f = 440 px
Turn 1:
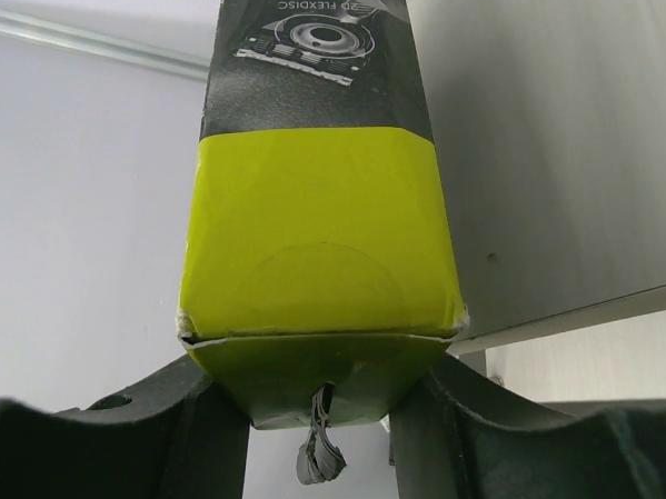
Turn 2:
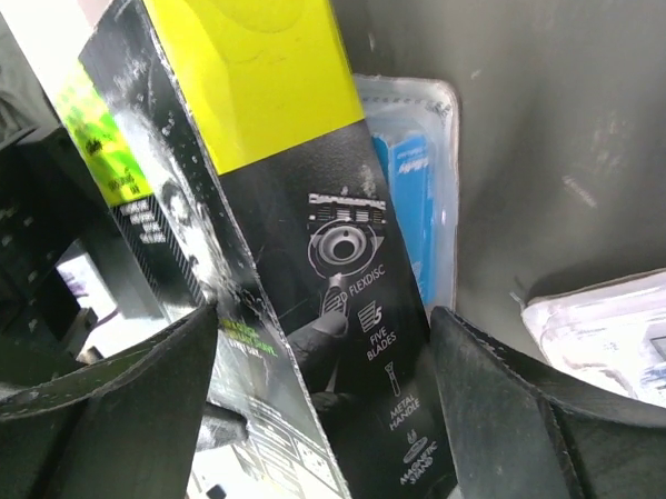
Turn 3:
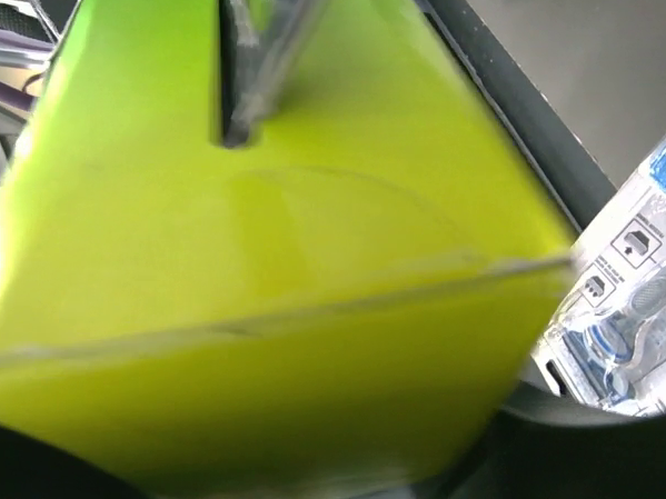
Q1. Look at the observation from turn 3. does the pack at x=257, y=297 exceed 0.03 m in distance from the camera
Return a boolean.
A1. true

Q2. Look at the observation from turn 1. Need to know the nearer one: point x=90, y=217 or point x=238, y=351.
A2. point x=238, y=351

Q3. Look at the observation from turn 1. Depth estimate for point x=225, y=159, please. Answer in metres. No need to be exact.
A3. 0.08

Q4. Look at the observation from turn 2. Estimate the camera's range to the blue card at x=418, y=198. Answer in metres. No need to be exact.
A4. 0.14

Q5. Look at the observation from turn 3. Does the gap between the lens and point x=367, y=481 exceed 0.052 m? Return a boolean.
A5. true

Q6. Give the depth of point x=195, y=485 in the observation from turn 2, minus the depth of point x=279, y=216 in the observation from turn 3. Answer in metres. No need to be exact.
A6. 0.73

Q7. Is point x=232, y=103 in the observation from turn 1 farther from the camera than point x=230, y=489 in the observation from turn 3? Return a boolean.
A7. true

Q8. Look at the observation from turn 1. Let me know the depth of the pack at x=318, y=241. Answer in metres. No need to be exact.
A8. 0.08

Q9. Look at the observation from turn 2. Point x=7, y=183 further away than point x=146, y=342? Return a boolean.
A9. true

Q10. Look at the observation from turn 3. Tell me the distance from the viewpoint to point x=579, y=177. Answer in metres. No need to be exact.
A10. 0.22

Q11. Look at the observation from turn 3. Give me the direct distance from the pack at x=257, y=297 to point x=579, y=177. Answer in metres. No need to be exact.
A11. 0.23

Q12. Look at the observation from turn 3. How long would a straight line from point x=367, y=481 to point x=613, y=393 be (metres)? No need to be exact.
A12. 0.17

